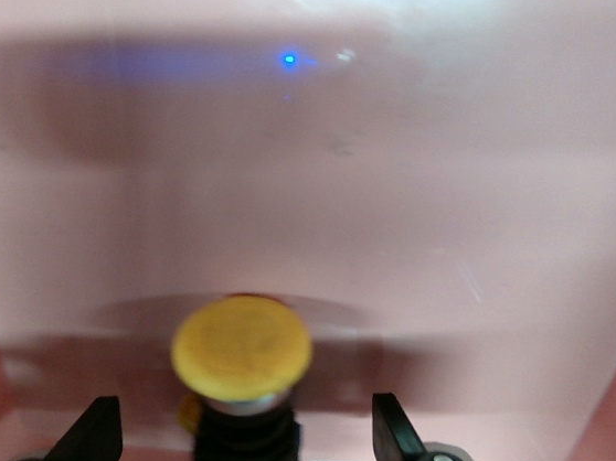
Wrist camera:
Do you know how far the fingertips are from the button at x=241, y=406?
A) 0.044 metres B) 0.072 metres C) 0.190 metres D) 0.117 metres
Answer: A
